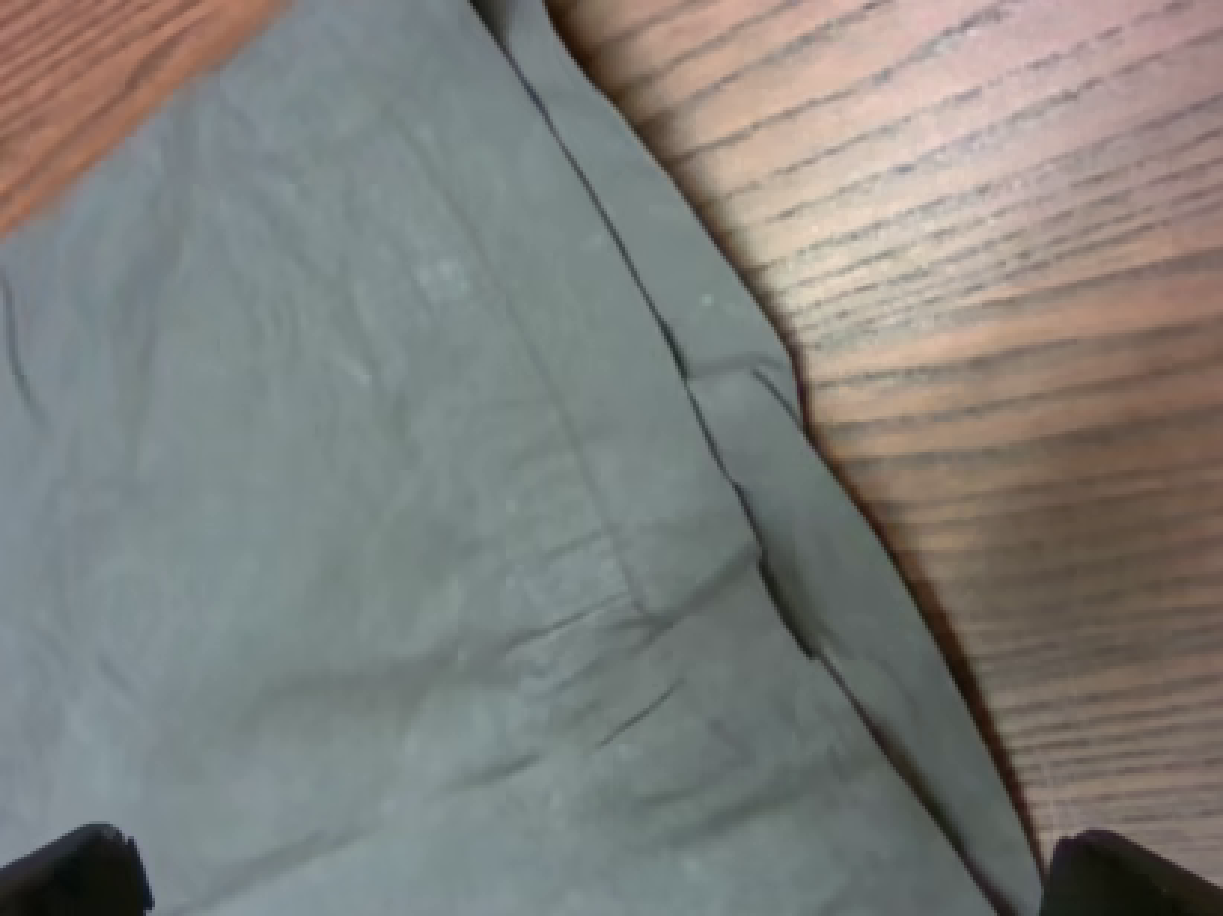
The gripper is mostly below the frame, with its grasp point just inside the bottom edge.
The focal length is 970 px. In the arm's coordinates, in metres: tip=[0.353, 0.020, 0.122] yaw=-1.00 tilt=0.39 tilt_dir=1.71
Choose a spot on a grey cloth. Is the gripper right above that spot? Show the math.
Grey cloth: at (307, 545)
Spot straight below the gripper: (806, 535)
Gap right in the image ≈ -0.136 m
Gap up in the image ≈ -0.018 m
Image right, in the arm's axes = (cos(yaw), sin(yaw)) = (cos(-1.00), sin(-1.00)) = (0.540, -0.841)
Image up, in the arm's axes = (-sin(yaw), cos(yaw)) = (0.841, 0.540)
Move = gap right · image right + gap up · image up = -0.136 · (0.540, -0.841) + (-0.018) · (0.841, 0.540) = (-0.089, 0.105) m
New position = tip + move = (0.353, 0.020) + (-0.089, 0.105) = (0.264, 0.125) m
Length of the move = √((-0.089)² + 0.105²) = 0.138 m
Lined up (within 0.02 m)? 0.138 ≥ 0.02, so no
